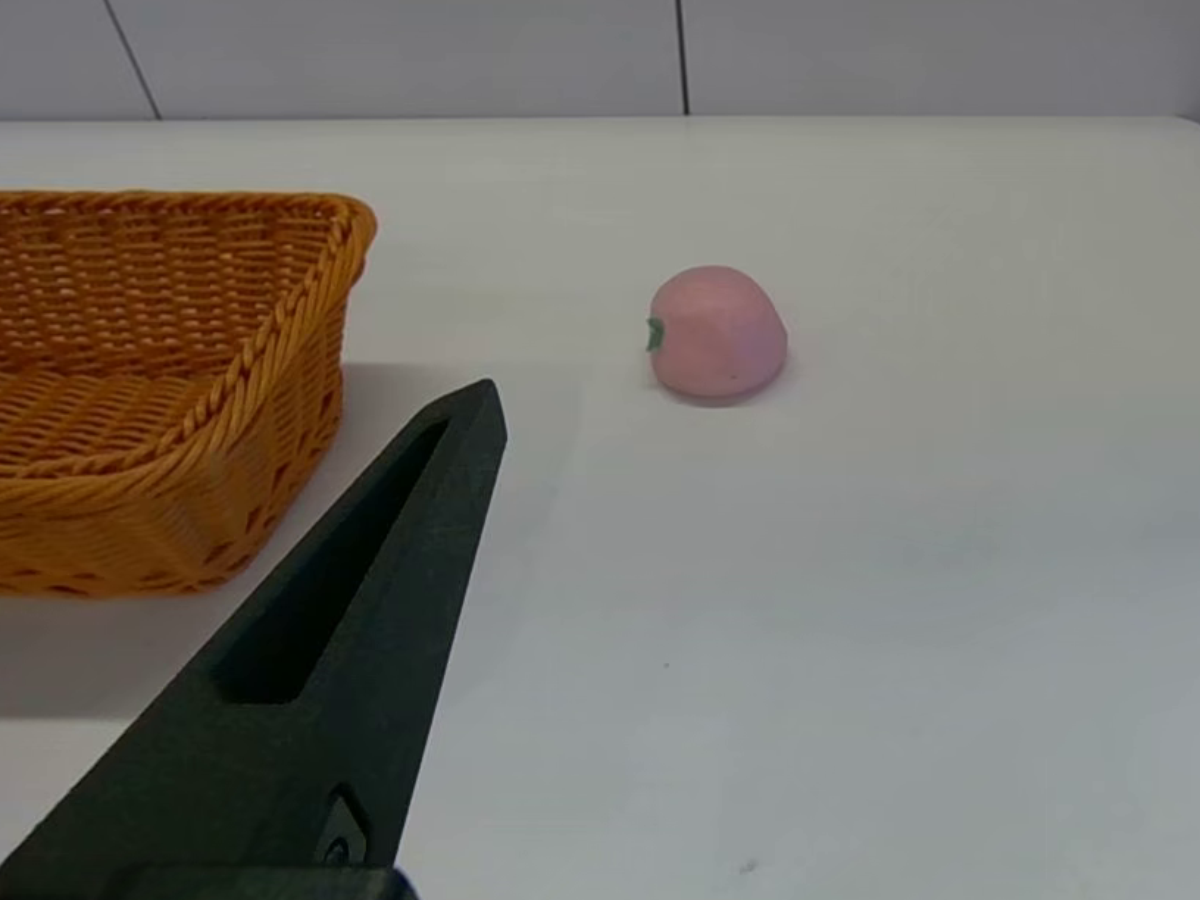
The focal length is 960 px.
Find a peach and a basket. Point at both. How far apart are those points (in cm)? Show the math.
Peach: pixel (716, 330), depth ≈ 42.7 cm
Basket: pixel (84, 380), depth ≈ 45.0 cm
Offset across the image ≈ 30.9 cm
Depth offset = 45.0 - 42.7 = 2.3 cm
Distance = √(offset across the image² + depth offset²) = √(30.9² + 2.3²) = 31.0 cm
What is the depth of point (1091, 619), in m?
0.34
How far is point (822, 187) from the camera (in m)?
0.58
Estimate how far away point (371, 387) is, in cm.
45.1
